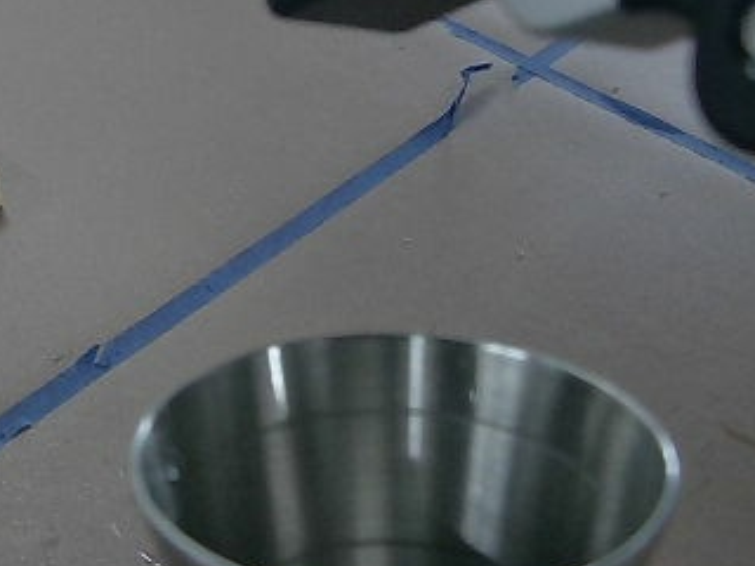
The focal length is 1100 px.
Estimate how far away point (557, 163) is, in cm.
46.0
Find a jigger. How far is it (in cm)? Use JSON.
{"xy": [409, 527], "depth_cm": 18.9}
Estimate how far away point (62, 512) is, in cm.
32.0
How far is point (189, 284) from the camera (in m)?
0.395
